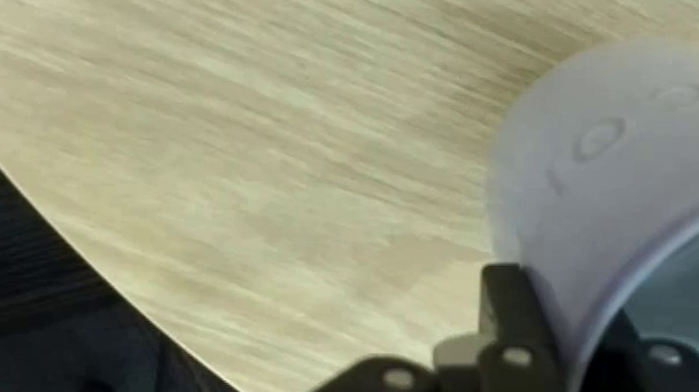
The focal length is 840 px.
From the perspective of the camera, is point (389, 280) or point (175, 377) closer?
point (389, 280)

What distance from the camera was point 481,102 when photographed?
27.4cm

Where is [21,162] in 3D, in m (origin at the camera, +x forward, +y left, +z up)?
(0.289, 0.110, 0.011)

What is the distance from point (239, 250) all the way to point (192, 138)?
46 millimetres

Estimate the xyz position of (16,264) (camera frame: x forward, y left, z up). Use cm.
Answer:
(137.1, 53.2, -11.1)

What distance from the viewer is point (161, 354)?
57.38 inches

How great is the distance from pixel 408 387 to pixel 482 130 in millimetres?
173

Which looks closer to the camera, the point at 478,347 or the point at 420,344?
the point at 478,347

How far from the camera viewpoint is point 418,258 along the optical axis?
0.303 m

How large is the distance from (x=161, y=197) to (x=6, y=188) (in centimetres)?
110.7

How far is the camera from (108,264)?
1.011ft

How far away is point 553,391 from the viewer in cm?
11.4

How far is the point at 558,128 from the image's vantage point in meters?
0.182

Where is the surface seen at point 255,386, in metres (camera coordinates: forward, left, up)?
(0.335, 0.037, -0.076)

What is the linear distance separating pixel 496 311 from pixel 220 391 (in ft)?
4.637

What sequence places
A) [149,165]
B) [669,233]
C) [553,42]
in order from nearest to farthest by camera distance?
1. [669,233]
2. [553,42]
3. [149,165]

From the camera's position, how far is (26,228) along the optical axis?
4.386ft

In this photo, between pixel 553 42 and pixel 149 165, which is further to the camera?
pixel 149 165

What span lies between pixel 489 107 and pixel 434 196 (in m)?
0.037

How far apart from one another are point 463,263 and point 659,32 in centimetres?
10.3

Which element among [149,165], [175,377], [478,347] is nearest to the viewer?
[478,347]

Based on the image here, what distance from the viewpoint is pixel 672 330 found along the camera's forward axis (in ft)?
0.726

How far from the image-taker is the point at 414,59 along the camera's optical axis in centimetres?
26.7
